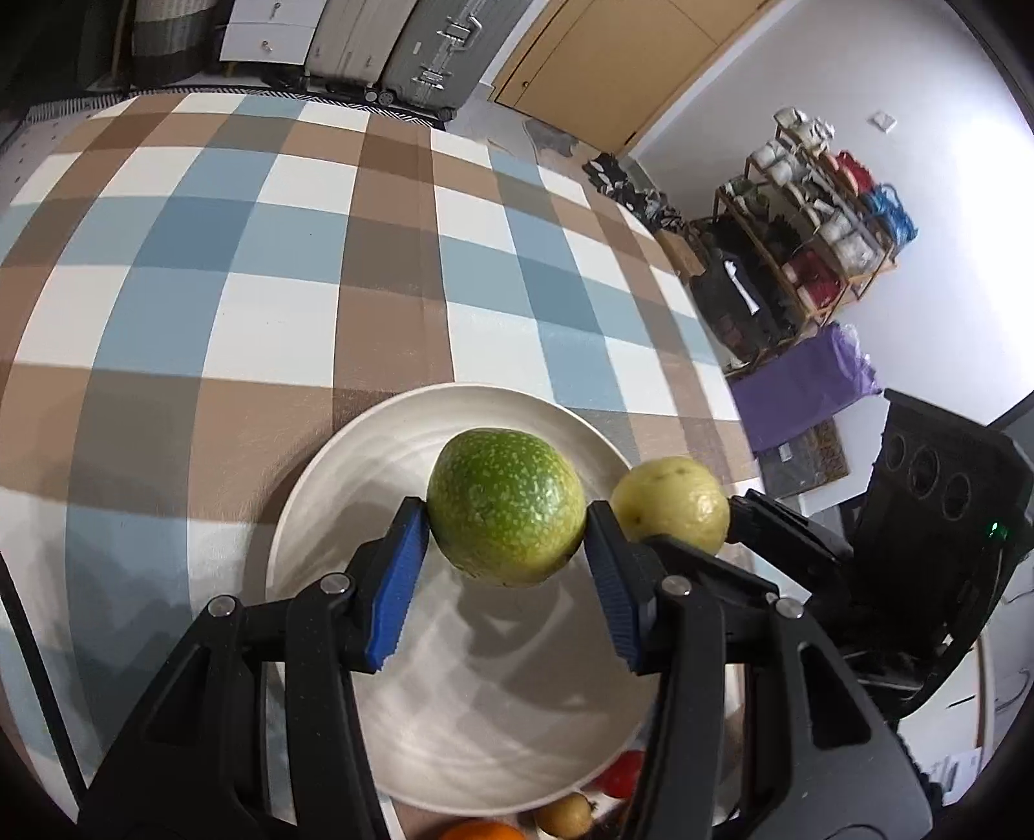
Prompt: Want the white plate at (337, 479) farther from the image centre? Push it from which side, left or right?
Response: right

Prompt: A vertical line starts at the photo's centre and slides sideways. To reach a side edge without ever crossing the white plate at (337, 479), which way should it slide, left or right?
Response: right

